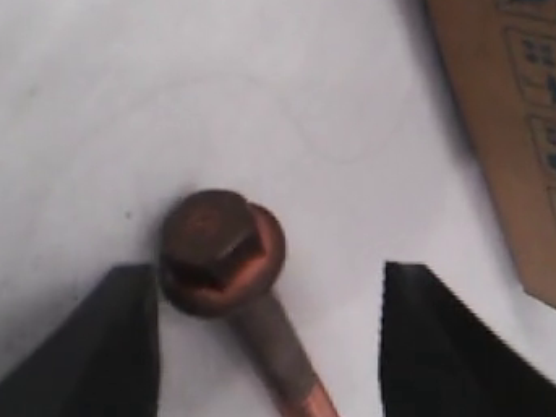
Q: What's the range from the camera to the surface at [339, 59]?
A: 14.4 centimeters.
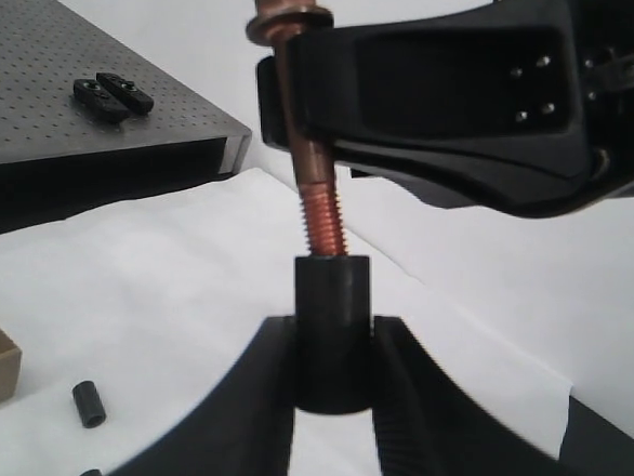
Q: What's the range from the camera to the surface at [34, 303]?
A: 51.4 centimeters.
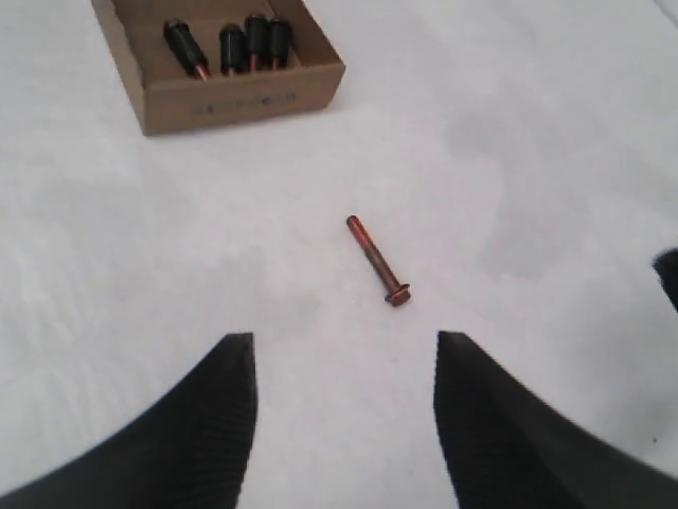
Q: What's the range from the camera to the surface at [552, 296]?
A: 41.8 centimeters.
